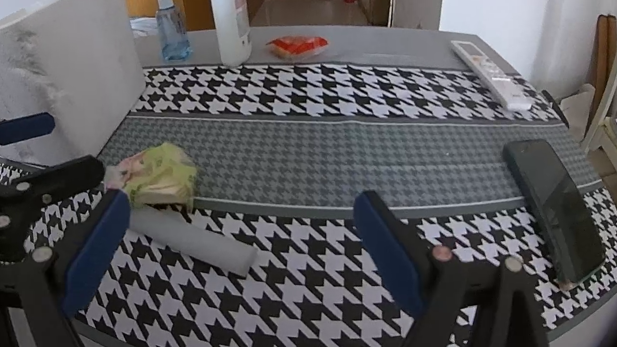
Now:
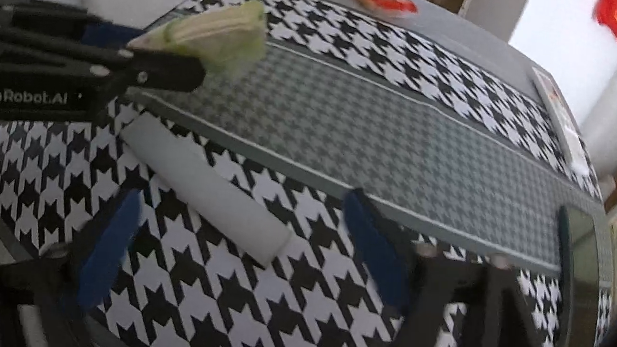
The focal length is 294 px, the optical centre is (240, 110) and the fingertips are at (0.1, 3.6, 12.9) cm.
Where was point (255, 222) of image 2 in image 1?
[229, 250]
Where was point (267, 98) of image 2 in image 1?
[217, 163]
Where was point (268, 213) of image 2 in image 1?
[237, 241]
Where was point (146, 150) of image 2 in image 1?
[142, 225]
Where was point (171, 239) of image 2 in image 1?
[176, 278]
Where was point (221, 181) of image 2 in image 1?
[199, 231]
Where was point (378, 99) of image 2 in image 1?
[304, 134]
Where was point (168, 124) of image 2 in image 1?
[152, 204]
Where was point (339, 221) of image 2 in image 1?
[291, 232]
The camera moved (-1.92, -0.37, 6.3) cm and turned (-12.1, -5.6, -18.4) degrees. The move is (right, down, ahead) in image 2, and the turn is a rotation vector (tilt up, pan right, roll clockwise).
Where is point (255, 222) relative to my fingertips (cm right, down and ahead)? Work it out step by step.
Same point in image 1: (229, 250)
Lens distortion: too large to triangulate
Estimated depth ≈ 12.4 cm
Right of the camera ≈ 0.7 cm
Down from the camera ≈ 5.0 cm
From the fingertips = (right, down, depth) - fingertips = (0.7, 5.0, 12.4) - (0.1, 3.6, 12.9) = (0.6, 1.4, -0.5) cm
Between the fingers? maybe
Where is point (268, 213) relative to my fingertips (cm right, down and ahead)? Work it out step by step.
Same point in image 1: (237, 241)
Lens distortion: too large to triangulate
Estimated depth ≈ 12.9 cm
Right of the camera ≈ 1.3 cm
Down from the camera ≈ 4.8 cm
From the fingertips = (right, down, depth) - fingertips = (1.3, 4.8, 12.9) - (0.1, 3.6, 12.9) = (1.2, 1.2, 0.0) cm
Between the fingers? maybe
